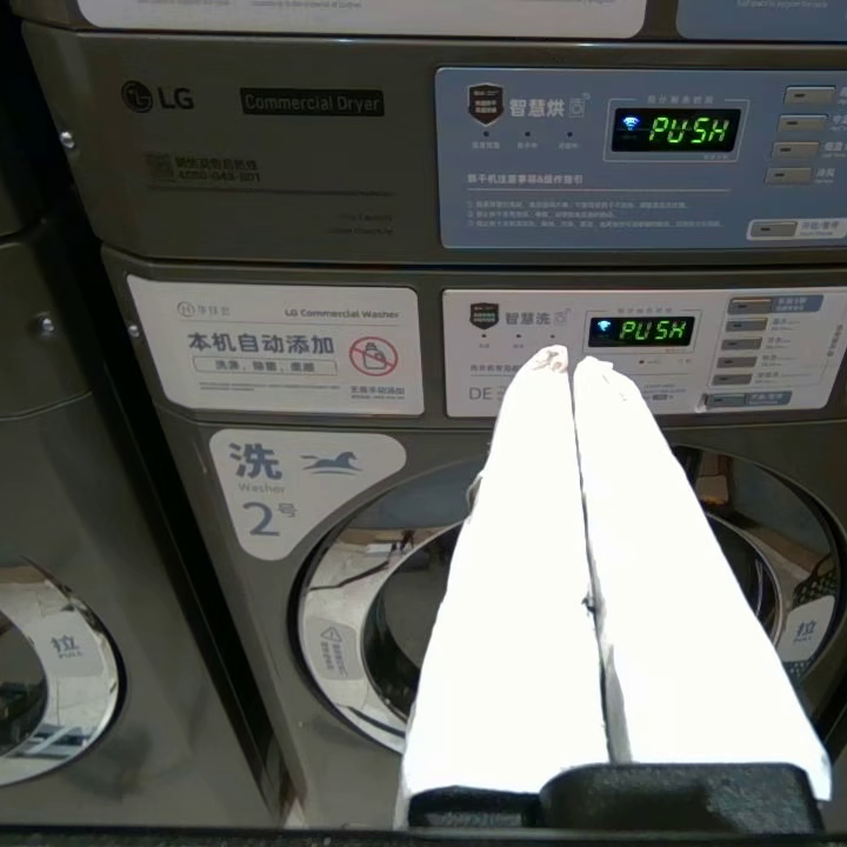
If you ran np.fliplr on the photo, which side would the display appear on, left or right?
Left
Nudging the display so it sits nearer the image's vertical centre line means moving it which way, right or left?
Left
